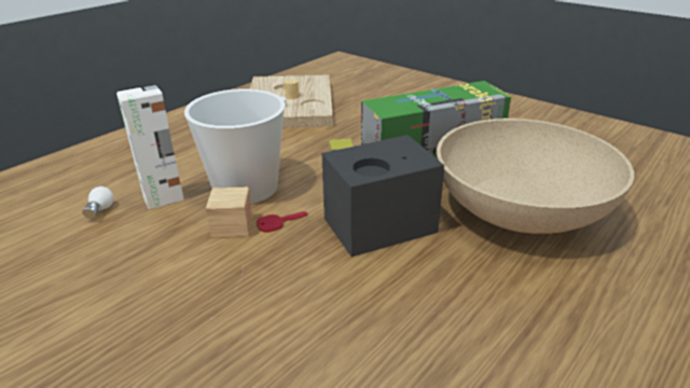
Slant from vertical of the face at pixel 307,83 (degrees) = 90°
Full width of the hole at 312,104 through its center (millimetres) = 31 mm
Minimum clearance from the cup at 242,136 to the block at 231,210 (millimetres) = 15 mm
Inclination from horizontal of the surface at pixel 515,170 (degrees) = 35°
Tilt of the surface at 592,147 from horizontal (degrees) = 79°
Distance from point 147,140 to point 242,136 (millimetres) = 85 mm
